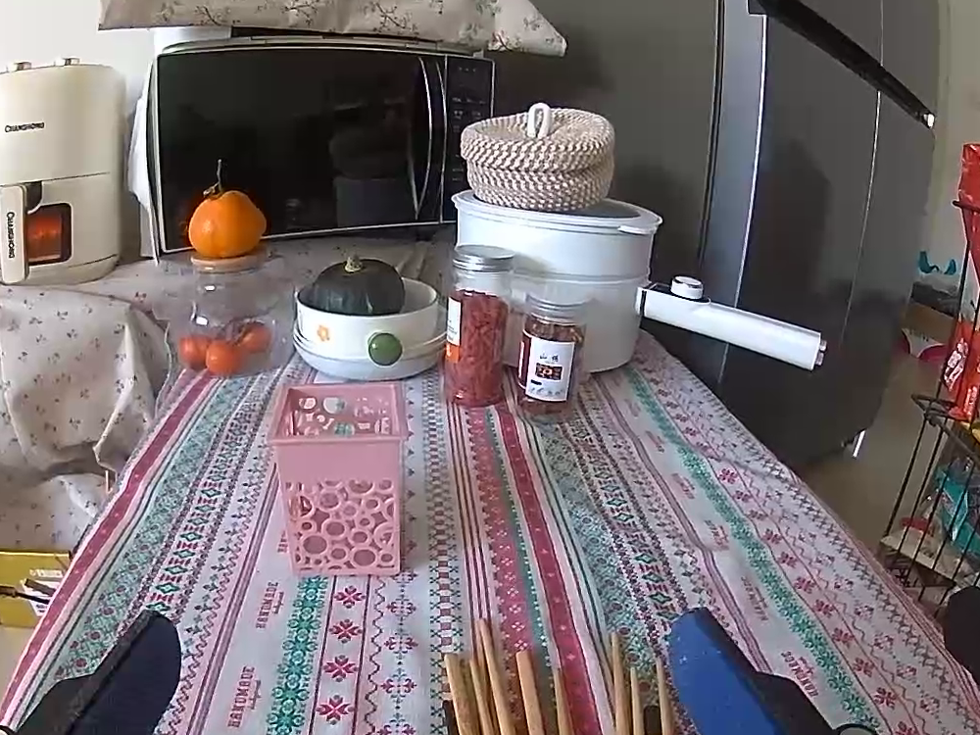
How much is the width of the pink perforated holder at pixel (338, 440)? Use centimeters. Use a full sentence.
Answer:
To grasp the pink perforated holder at pixel (338, 440), the gripper must open about 7.3 centimeters.
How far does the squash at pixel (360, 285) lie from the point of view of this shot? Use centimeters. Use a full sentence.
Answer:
The squash at pixel (360, 285) lies at roughly 62.1 centimeters from the camera.
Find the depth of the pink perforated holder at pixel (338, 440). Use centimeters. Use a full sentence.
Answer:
The z-distance from the camera to the pink perforated holder at pixel (338, 440) is 33.4 centimeters.
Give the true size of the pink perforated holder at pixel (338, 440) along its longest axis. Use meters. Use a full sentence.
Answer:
The maximum extent of the pink perforated holder at pixel (338, 440) is roughly 0.124 meters.
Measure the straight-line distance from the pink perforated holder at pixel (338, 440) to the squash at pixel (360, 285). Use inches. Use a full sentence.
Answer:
From the pink perforated holder at pixel (338, 440) to the squash at pixel (360, 285) it is 13.1 inches.
